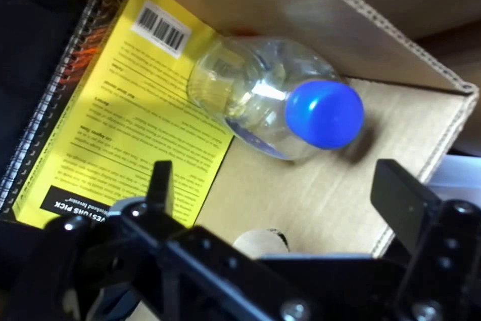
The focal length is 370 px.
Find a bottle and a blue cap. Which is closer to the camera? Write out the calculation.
Bottle: at (271, 103), depth ≈ 21.7 cm
Blue cap: at (325, 114), depth ≈ 17.8 cm
Compare the depths: 17.8 < 21.7
Closer: blue cap
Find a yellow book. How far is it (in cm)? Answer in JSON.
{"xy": [133, 123], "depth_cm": 31.3}
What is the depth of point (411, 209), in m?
0.132
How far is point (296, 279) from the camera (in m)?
0.089
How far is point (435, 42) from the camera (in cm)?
23.6
